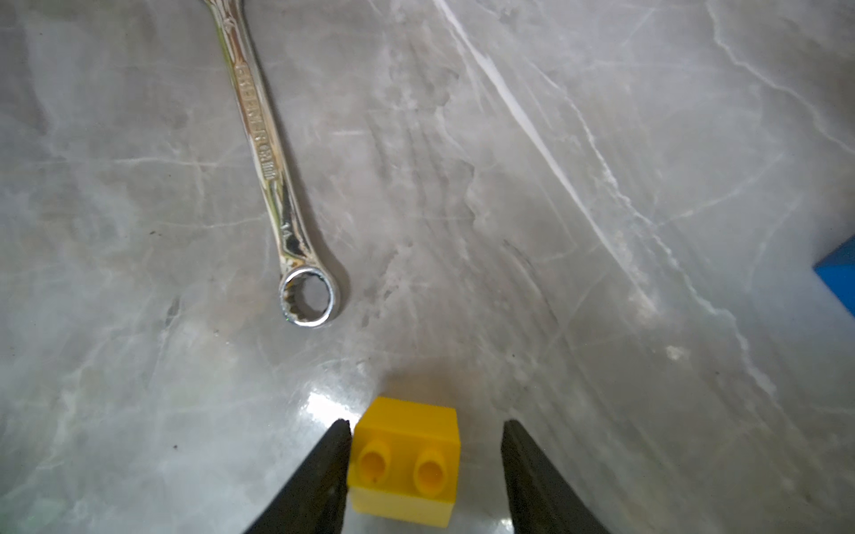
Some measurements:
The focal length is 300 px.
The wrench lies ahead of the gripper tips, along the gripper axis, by 1.6 inches.
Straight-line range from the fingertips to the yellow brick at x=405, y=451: 0.4 inches.
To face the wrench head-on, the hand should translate 1.9 inches left and 1.4 inches up.
